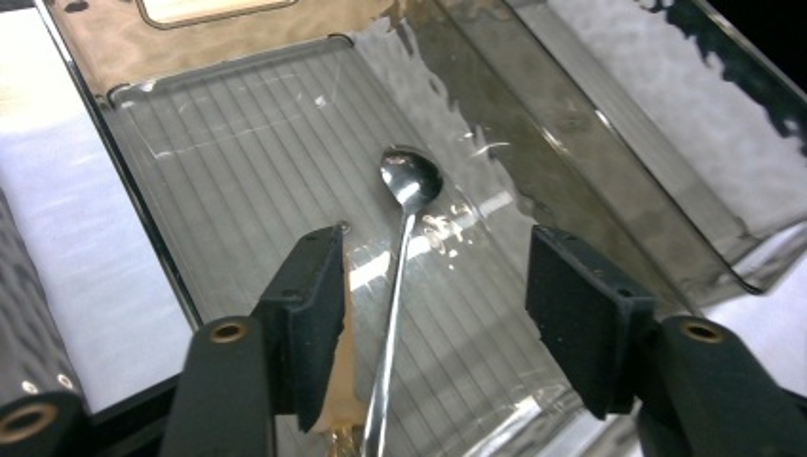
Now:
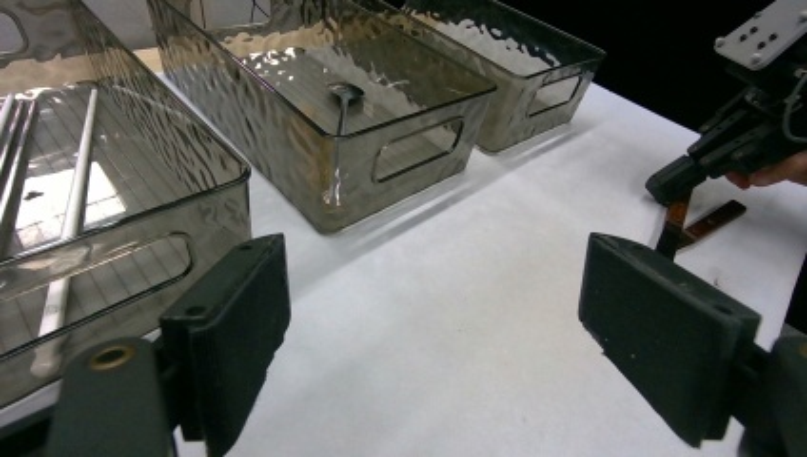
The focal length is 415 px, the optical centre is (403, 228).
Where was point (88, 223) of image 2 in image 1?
out of view
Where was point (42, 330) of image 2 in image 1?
out of view
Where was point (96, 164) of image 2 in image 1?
out of view
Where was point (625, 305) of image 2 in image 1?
on the gripper
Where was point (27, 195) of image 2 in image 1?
out of view
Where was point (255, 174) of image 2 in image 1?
hidden
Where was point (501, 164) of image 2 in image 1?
hidden
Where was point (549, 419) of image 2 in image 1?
out of view
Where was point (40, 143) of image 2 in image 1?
out of view
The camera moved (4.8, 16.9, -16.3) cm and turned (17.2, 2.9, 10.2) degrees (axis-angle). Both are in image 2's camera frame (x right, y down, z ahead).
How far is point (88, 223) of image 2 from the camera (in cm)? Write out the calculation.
In image 1: out of view, so can't triangulate
Depth by eye: about 24.0 cm
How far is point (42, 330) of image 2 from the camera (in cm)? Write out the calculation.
In image 1: out of view, so can't triangulate
Depth by eye: about 18.6 cm
